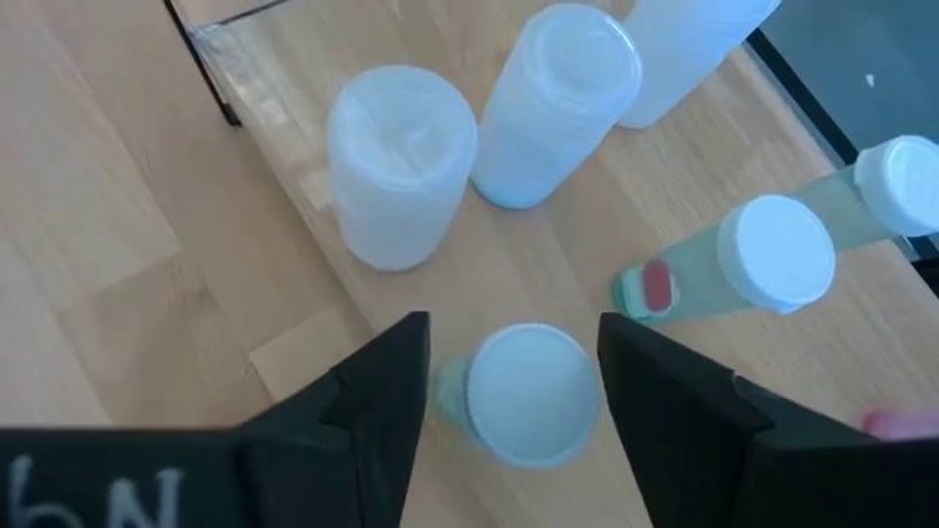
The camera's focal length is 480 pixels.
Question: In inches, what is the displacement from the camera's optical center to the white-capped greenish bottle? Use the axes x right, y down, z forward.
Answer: [0.4, 1.0, 3.5]

